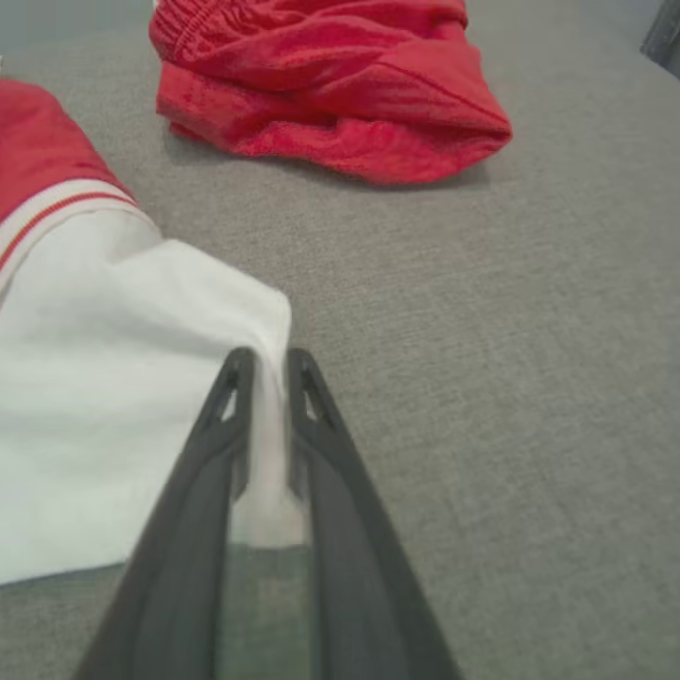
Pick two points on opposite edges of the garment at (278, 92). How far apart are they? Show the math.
Real span ≈ 12.5 cm
Endpoints: (158, 92), (490, 92)
Span in the image = 490 - 158 = 332 px
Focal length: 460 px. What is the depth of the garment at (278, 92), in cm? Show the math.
Depth = focal length · real span / span in the image = 460 · 12.5 / 332 = 17.3 cm
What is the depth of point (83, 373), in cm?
12.7
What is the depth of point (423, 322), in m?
0.153
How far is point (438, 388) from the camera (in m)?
0.141
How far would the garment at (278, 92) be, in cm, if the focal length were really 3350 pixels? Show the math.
Depth = focal length · real span / span in the image = 3350 · 12.5 / 332 = 126.1 cm
